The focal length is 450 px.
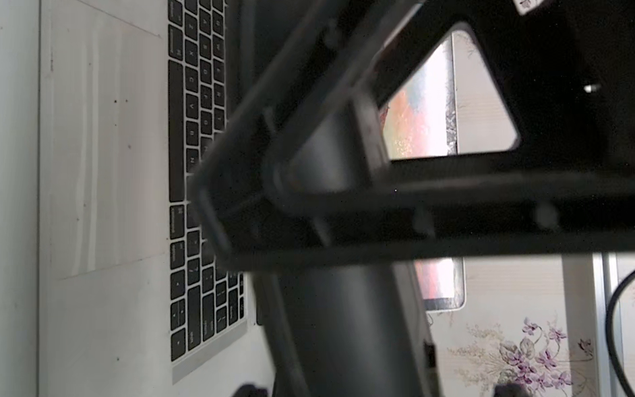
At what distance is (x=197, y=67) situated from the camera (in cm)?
36.4

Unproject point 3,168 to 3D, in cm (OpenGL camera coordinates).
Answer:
(-14.2, 1.4, -22.8)

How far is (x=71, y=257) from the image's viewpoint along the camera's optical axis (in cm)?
26.3

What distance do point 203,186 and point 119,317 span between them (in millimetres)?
253

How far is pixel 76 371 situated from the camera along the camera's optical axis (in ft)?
0.878

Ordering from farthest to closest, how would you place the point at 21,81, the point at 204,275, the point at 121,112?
the point at 204,275 > the point at 121,112 > the point at 21,81

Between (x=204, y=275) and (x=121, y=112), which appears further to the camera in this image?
(x=204, y=275)

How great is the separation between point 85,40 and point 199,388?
0.814ft

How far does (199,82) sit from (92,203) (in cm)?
13.3

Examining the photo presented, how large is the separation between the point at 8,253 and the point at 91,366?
0.256 ft

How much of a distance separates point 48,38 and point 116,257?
11.9 centimetres

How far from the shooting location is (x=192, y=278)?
1.179ft

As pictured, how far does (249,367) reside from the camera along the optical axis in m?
0.455

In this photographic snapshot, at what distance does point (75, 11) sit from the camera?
0.260 m

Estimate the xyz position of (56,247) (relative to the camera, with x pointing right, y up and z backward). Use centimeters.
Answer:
(-13.0, -2.1, -25.3)

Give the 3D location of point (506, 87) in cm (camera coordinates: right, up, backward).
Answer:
(5.7, 3.1, -12.8)

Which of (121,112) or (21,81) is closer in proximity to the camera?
(21,81)

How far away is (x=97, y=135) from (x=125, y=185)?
0.034m

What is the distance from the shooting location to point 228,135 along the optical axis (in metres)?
0.067

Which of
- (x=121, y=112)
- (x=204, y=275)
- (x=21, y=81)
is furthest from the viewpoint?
(x=204, y=275)

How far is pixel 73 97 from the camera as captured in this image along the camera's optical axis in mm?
259

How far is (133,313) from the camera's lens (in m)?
0.303
